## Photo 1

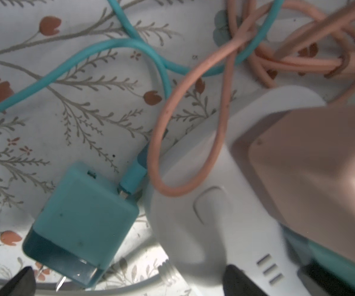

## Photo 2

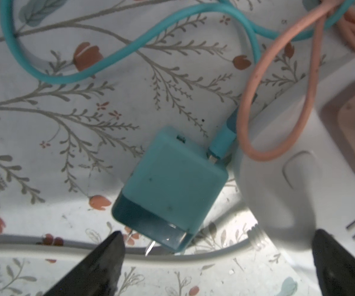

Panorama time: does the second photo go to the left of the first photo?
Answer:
Yes.
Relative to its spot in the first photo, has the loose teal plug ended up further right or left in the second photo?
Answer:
Right.
